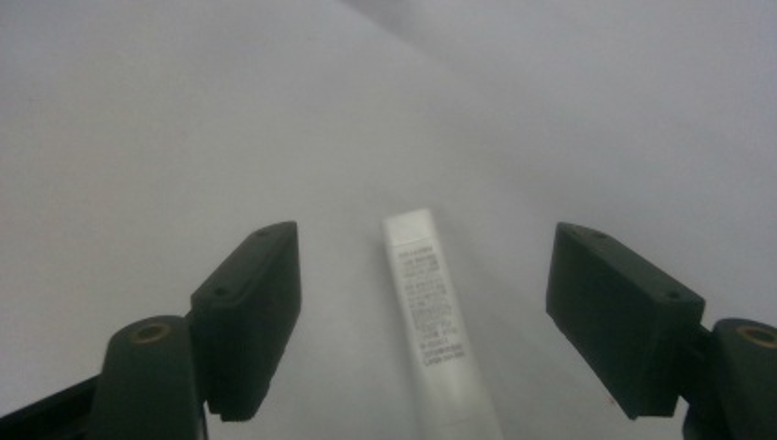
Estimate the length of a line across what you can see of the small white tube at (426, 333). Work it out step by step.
Actual span ≈ 1.9 cm
Opposite edges: (407, 340), (463, 323)
Span in pixels = √((463 − 407)² + (340 − 323)²) = 59 px
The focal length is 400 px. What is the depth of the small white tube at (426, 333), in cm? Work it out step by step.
Distance = focal length × actual span / span in pixels = 400 × 1.9 / 59 = 12.9 cm
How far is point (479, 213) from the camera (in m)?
0.163
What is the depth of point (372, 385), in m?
0.145
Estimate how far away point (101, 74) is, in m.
0.208
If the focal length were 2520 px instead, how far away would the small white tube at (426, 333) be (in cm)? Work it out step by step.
Distance = focal length × actual span / span in pixels = 2520 × 1.9 / 59 = 81.2 cm
